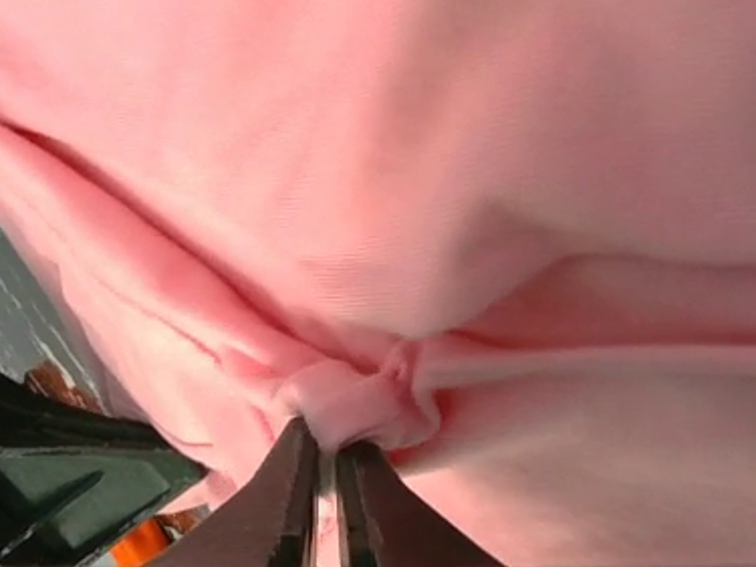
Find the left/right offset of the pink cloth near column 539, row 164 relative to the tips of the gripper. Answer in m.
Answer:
Looks like 0.024 m to the right.
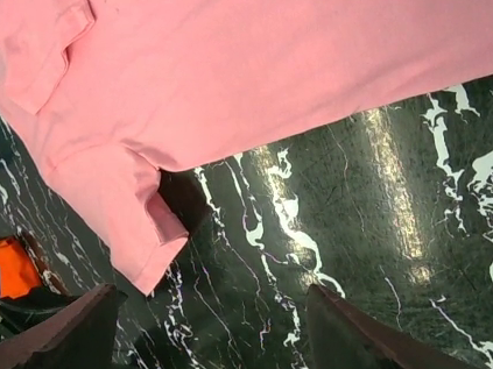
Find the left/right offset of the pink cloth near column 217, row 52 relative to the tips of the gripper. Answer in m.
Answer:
Looks like 0.004 m to the right.
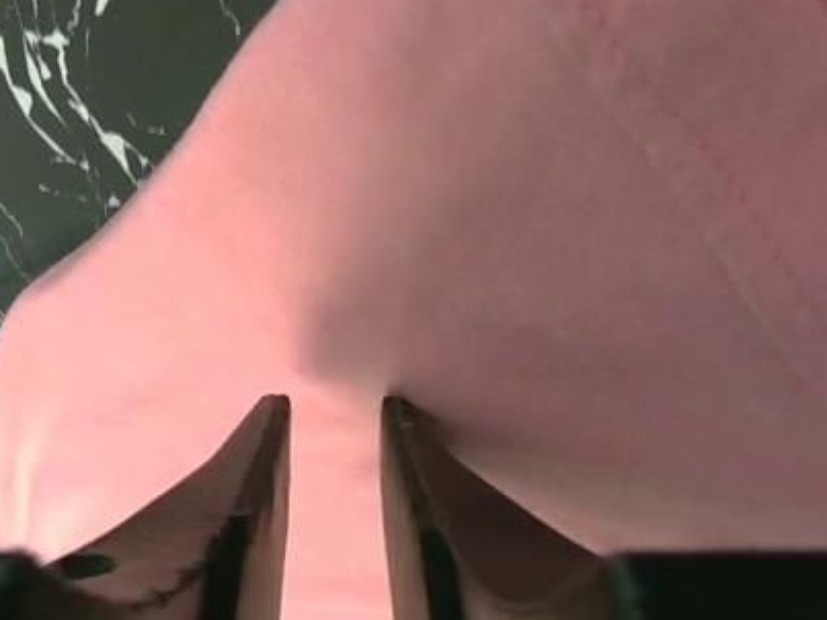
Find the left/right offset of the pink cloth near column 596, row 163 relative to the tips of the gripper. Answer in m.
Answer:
Looks like 0.032 m to the right.
